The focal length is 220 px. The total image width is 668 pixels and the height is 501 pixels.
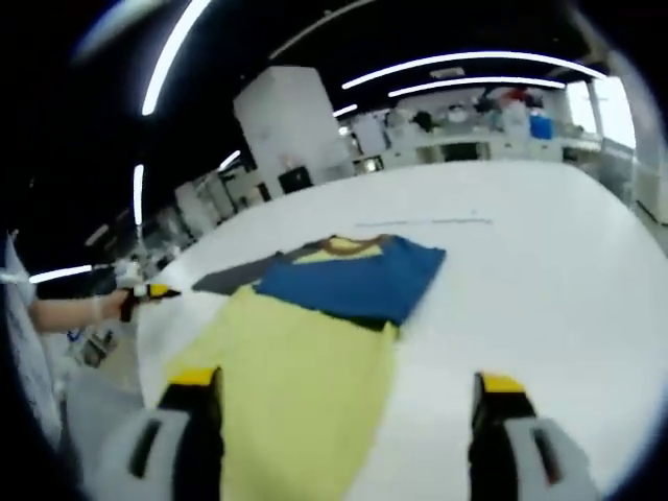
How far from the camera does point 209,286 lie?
0.516 m

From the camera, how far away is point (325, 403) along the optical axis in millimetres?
168

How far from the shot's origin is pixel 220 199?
17.517 feet

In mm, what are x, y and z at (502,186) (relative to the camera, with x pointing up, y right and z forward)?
(218, 418, 436)

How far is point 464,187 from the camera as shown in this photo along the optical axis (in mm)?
500

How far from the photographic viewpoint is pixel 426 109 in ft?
14.178

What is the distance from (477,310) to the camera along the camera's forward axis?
19.6 centimetres

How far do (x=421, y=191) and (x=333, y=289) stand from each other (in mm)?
434

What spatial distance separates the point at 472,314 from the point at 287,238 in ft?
1.663

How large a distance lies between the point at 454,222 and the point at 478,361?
0.923 feet

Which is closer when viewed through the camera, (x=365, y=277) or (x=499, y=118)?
(x=365, y=277)

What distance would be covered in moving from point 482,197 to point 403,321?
1.308 feet

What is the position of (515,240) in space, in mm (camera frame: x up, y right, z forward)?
(43, 261, 258)

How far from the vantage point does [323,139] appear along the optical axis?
2.692 metres

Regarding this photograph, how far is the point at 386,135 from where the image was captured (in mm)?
2096

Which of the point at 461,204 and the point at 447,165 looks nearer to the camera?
the point at 461,204

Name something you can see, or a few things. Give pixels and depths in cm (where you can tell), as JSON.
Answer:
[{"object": "white table", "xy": [543, 260]}, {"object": "yellow-and-blue cloth garment", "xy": [314, 355], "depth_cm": 22.1}]

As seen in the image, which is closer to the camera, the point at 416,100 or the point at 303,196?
the point at 303,196
